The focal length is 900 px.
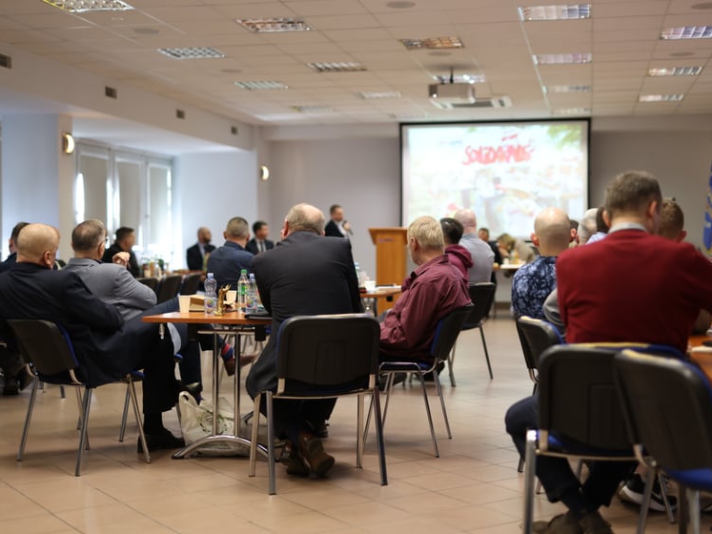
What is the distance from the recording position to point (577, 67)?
1116 cm

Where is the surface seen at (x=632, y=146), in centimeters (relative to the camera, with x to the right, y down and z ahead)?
(520, -227, 1692)

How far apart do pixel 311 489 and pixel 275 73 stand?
815cm

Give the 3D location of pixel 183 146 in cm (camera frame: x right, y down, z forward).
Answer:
(-305, -213, 1599)

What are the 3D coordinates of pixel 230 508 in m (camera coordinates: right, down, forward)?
(-0.56, 1.08, 4.04)

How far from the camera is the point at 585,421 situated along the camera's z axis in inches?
113

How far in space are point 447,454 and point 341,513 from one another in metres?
1.28

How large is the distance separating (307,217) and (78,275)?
1.28 m

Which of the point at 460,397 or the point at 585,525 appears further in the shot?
the point at 460,397

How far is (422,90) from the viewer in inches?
511

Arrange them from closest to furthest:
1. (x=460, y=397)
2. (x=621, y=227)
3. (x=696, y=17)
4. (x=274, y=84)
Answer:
1. (x=621, y=227)
2. (x=460, y=397)
3. (x=696, y=17)
4. (x=274, y=84)

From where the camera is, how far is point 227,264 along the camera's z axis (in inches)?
299

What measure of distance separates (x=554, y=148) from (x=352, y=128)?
12.4ft

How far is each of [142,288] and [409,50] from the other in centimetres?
581

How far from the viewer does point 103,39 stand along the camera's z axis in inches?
373

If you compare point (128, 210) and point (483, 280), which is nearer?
point (483, 280)

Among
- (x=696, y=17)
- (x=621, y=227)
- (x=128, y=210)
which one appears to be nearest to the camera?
(x=621, y=227)

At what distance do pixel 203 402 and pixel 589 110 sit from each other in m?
11.4

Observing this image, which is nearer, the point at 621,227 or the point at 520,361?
the point at 621,227

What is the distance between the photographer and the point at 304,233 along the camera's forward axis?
4672 mm

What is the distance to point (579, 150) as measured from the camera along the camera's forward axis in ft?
52.9

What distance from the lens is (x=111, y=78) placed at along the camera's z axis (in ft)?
38.8

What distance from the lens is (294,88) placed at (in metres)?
12.8
